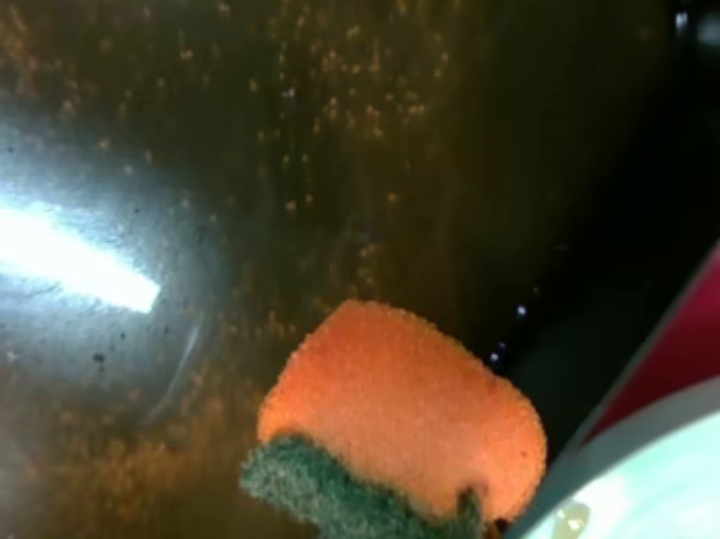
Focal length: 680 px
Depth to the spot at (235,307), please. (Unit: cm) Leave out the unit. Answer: 15.8
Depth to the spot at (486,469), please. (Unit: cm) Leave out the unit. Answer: 7.6
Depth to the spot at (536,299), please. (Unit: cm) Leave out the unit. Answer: 15.1
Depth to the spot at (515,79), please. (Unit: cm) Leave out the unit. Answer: 13.3
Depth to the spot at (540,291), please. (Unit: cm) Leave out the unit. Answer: 15.0
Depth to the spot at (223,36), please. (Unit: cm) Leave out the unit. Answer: 13.4
